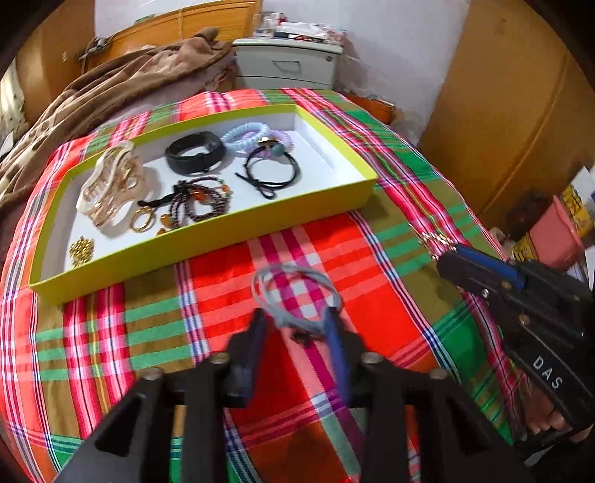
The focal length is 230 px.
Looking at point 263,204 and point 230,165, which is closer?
point 263,204

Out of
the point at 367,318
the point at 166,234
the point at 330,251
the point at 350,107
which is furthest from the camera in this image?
the point at 350,107

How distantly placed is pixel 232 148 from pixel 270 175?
0.049 m

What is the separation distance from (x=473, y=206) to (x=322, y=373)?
909 mm

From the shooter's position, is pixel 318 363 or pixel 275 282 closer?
pixel 318 363

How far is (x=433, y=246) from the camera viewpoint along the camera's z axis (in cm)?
17.6

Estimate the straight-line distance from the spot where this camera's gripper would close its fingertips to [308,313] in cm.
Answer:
0.9

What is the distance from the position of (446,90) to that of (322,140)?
1266 mm

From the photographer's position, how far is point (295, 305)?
5.38 inches

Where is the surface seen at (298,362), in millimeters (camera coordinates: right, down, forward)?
(2, 59, 116)

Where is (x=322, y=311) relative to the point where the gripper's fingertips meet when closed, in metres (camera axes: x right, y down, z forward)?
(0.017, -0.001, 0.006)

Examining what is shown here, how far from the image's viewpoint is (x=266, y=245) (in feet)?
0.511

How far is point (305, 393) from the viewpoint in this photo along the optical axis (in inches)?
4.16

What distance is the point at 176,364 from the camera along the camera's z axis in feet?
0.348

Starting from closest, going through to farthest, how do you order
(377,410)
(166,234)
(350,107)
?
(377,410) → (166,234) → (350,107)

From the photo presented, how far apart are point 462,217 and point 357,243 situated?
153mm

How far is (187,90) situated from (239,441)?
78.7 cm

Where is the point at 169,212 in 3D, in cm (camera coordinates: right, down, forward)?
(-9.0, -3.1, 14.5)

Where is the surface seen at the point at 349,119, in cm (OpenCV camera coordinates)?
(8.2, -20.2, 28.8)

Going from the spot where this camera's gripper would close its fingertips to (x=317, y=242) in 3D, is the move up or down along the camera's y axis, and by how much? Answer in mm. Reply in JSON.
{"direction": "up", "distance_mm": 44}

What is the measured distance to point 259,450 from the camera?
0.271 ft

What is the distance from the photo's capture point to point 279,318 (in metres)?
0.130

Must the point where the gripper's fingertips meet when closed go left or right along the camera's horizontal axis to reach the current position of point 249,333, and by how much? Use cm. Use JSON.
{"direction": "left", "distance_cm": 2.0}

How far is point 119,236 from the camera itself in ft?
0.463

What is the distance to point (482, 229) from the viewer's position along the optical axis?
203 mm

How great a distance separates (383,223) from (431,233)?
0.052 m

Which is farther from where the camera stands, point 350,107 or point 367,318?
point 350,107
